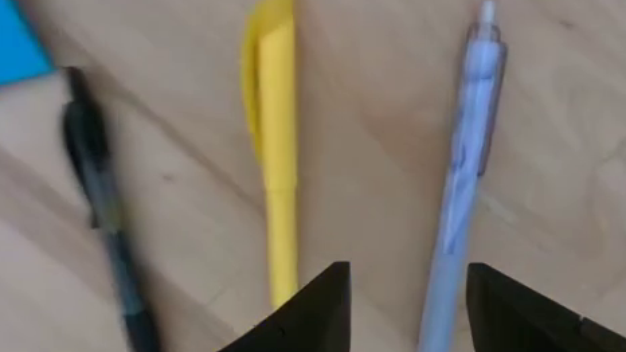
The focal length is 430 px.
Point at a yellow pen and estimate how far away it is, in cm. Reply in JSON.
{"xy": [269, 79], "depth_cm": 13.8}
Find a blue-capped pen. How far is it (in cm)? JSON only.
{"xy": [486, 49], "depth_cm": 13.7}
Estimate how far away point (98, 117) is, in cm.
14.5
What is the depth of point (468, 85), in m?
0.141
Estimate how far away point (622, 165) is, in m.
0.156
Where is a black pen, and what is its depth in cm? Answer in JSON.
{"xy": [86, 141], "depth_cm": 14.4}
